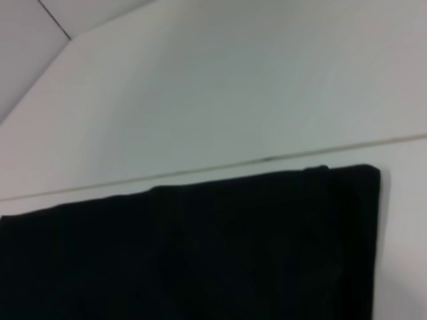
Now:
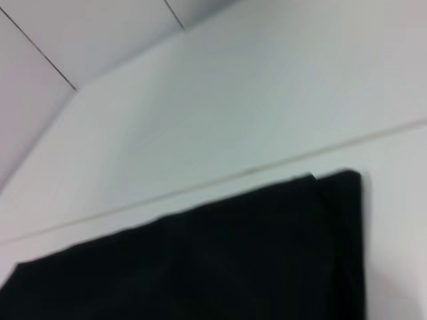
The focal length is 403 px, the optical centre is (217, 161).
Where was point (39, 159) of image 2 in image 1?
[25, 112]
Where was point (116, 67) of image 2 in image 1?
[113, 15]
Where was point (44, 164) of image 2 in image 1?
[31, 119]
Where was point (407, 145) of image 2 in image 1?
out of view
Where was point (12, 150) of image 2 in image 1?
out of view
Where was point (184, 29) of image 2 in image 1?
out of view
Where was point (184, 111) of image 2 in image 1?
[190, 77]
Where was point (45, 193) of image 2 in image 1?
[32, 153]
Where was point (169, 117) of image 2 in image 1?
[172, 81]
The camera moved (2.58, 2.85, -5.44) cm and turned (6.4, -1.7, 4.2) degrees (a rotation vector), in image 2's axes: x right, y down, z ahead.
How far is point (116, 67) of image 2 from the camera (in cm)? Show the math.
Same point in image 1: (113, 15)
Lens distortion: small
Corrected for the turn = (113, 15) rotated by (-6.4, 1.7, -4.2) degrees = (120, 72)
Shift in y = 72 - 67 = 5 px, too small to triangulate
Depth by eye: about 111.4 cm
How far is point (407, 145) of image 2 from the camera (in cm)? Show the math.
Same point in image 1: out of view, so can't triangulate
Depth by eye: about 35.7 cm
